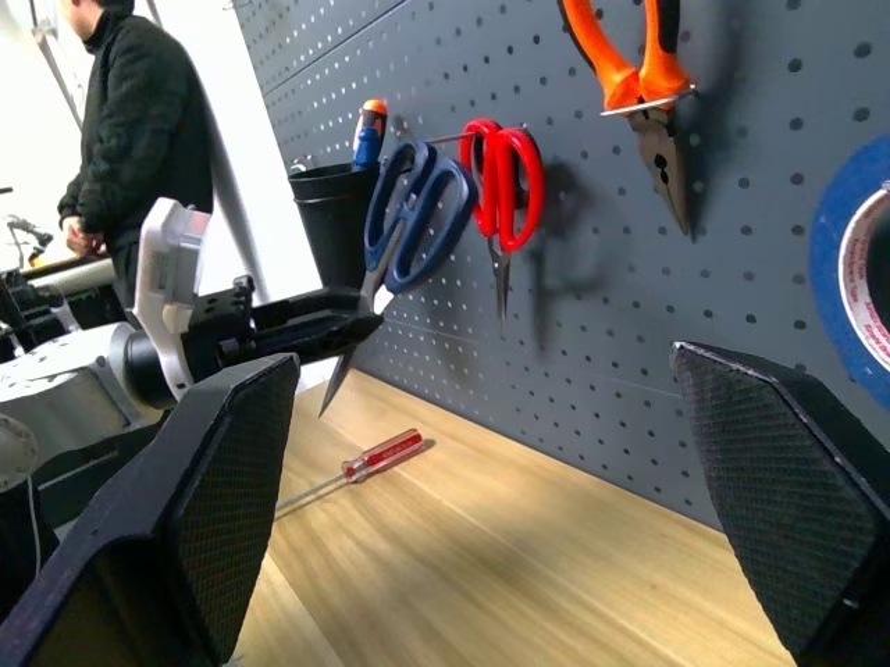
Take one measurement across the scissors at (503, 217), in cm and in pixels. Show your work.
True size ≈ 4.6 cm
Endpoints: (478, 224), (541, 209)
Apparent size = √((541 − 478)² + (224 − 209)²) = 65 px
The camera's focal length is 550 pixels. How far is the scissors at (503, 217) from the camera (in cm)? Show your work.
Distance from the camera = focal length × true size ÷ apparent size = 550 × 4.6 ÷ 65 = 38.9 cm
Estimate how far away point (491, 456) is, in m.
0.52
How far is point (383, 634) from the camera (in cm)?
36.7
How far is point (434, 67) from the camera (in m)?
0.44
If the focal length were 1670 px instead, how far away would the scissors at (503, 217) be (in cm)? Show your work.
Distance from the camera = focal length × true size ÷ apparent size = 1670 × 4.6 ÷ 65 = 118.2 cm
